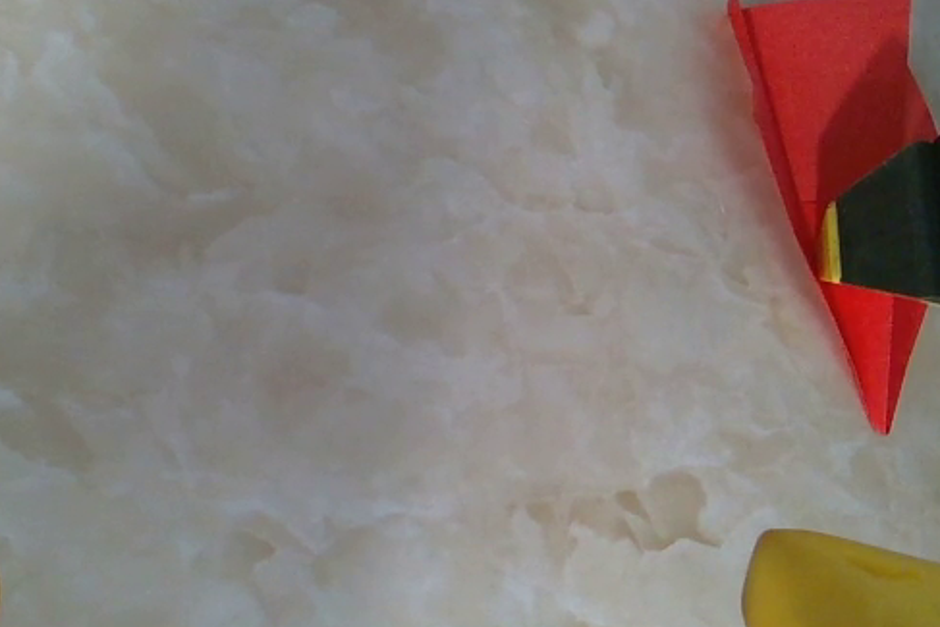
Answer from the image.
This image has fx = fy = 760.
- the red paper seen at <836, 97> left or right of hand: right
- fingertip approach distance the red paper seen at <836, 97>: 267 mm
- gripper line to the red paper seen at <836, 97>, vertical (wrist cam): up by 2 mm
